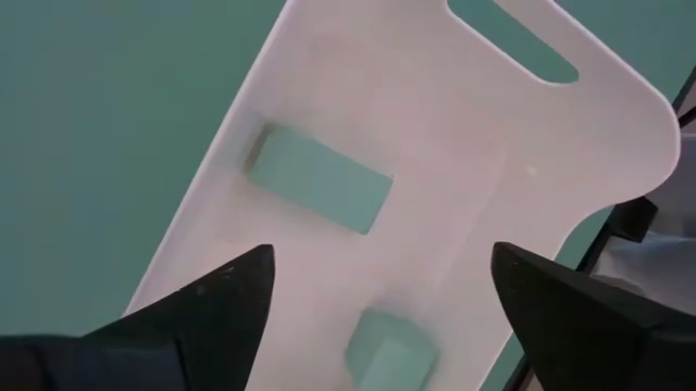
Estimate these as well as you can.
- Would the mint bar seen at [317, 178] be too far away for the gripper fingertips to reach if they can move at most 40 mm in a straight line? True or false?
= True
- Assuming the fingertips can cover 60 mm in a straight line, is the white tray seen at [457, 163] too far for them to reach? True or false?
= True
